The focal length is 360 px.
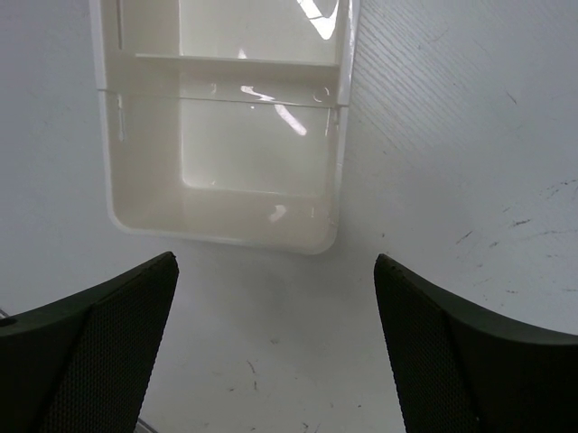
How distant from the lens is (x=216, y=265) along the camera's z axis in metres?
0.325

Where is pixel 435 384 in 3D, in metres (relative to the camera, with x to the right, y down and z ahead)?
(0.036, 0.040, 0.087)

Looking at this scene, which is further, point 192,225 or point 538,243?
point 538,243

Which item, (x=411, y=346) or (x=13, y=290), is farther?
(x=13, y=290)

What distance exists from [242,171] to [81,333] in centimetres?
22.6

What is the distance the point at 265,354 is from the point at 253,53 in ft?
0.884

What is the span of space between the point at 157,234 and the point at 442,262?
228 millimetres

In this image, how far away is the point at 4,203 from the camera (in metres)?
0.335

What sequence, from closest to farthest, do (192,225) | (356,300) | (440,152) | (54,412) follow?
(54,412) < (192,225) < (440,152) < (356,300)

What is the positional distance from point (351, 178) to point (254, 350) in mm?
190

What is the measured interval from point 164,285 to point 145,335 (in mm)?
23

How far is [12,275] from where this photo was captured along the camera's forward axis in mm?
356

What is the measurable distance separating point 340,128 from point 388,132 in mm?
98

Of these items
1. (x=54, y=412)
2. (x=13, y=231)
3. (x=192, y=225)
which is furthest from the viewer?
(x=13, y=231)

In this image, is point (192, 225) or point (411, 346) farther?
point (192, 225)

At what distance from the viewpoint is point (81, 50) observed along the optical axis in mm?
289

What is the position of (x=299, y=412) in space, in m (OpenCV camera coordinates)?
(0.010, 0.195, 0.358)

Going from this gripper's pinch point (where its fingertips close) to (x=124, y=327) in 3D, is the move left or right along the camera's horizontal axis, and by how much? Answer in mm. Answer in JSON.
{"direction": "left", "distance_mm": 42}

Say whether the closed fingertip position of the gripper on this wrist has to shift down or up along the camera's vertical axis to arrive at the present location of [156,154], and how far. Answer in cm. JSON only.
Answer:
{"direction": "up", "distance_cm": 6.7}

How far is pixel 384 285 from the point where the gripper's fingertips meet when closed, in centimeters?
4.6

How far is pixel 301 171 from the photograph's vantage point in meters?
0.291

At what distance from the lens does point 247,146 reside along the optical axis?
0.291 meters

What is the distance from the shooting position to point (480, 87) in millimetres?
261

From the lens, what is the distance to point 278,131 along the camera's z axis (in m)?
0.285

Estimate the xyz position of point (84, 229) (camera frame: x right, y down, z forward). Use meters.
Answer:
(-0.194, 0.007, 0.332)

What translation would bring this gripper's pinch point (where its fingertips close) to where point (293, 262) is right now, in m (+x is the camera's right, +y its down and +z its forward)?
(0.010, 0.019, 0.166)

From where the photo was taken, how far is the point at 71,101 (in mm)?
301
